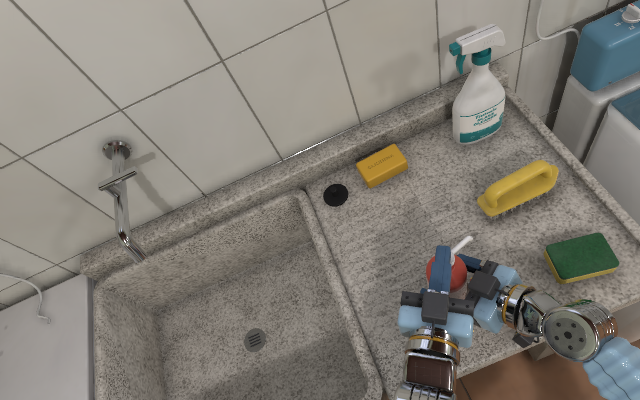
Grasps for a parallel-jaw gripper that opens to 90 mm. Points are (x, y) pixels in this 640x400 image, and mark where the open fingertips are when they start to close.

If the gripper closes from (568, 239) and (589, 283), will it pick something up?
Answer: Yes

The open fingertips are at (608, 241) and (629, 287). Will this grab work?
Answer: No

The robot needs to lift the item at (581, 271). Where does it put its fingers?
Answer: [[567, 238], [591, 283]]

